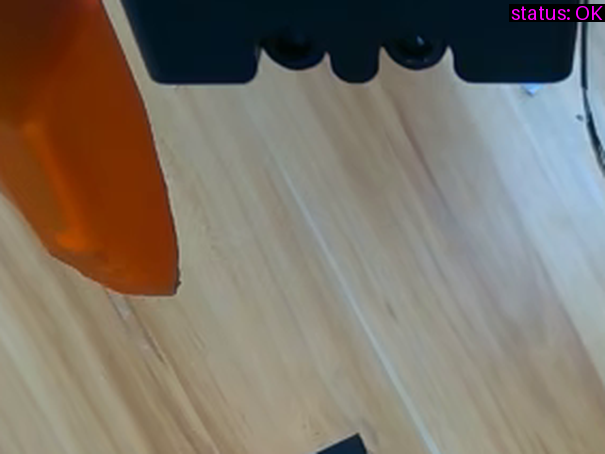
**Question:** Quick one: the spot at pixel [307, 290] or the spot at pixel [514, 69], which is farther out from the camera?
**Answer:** spot at pixel [307, 290]

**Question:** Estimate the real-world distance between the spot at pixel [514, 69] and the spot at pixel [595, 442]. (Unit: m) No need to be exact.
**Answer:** 0.35

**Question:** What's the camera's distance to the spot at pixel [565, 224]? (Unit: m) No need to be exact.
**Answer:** 0.39

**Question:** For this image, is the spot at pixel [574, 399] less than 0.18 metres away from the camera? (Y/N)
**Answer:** N

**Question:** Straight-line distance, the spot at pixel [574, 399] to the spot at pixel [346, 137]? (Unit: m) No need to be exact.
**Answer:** 0.17

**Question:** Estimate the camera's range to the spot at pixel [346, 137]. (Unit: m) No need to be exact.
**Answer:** 0.40

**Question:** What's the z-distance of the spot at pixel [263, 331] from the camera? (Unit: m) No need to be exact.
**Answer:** 0.41

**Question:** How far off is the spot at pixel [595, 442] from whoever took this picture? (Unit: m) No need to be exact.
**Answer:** 0.39

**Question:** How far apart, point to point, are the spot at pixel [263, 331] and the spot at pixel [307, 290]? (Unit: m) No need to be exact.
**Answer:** 0.03

